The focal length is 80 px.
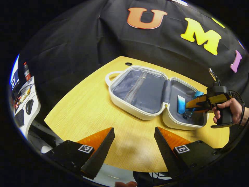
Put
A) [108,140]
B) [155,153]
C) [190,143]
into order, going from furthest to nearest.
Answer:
[155,153]
[108,140]
[190,143]

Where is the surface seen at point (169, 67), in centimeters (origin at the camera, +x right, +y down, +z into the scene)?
(34.7, -24.1, 54.9)

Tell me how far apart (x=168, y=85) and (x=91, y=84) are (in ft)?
1.12

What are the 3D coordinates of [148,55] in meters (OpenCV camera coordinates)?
(0.173, -0.337, 0.557)

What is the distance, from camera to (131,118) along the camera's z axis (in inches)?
10.54

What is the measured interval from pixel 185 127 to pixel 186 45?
0.59 m

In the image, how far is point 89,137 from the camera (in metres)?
0.10

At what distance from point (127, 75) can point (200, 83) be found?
66.3 cm

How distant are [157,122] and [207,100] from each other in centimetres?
21.1

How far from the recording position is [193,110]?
24.3 cm

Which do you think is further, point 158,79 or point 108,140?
point 158,79

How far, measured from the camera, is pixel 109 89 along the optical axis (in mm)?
265

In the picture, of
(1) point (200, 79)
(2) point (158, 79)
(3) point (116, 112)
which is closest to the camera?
(3) point (116, 112)

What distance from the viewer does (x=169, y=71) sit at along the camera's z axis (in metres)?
0.56

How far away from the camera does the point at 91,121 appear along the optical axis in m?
0.24

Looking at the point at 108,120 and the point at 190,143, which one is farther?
the point at 108,120

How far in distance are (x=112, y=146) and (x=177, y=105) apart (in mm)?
332

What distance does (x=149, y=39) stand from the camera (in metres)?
0.46

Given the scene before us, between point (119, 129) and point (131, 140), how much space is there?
2.13 inches

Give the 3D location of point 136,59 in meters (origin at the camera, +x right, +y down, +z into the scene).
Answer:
(0.087, -0.322, 0.626)

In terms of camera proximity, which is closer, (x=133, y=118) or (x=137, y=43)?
(x=133, y=118)

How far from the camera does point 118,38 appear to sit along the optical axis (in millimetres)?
530

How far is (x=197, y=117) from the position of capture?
25.5cm
